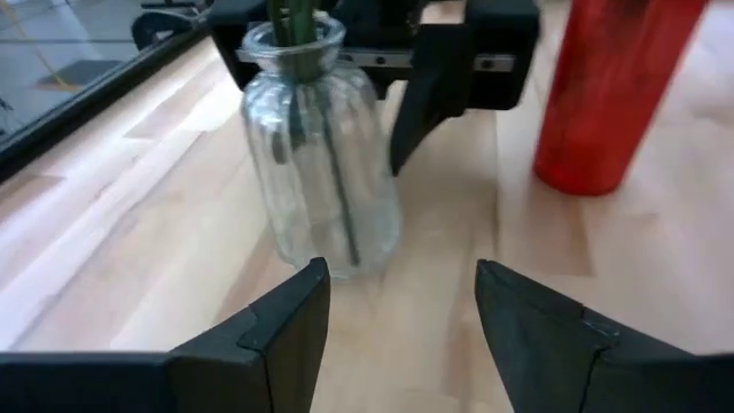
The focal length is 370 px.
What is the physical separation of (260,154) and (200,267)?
0.100m

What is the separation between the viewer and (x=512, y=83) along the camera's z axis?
0.198m

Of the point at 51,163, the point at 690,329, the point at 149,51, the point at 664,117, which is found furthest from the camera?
the point at 149,51

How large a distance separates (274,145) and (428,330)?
101mm

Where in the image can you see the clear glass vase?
(319,162)

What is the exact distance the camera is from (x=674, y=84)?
0.935 feet

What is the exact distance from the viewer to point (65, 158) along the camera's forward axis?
0.972ft

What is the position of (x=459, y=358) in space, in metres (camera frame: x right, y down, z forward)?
(0.037, 0.061, 0.153)

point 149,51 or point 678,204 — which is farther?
point 149,51

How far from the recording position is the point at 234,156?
10.83 inches

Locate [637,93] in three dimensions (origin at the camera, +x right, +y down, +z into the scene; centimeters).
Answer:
(12.7, -5.5, 17.4)

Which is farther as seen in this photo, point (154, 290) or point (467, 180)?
point (467, 180)

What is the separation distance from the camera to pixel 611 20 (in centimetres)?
16.0

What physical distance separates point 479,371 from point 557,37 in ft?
1.162

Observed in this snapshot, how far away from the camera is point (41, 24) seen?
3738 mm

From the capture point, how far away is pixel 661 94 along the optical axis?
178mm

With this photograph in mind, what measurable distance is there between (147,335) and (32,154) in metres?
0.234

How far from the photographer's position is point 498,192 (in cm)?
22.0
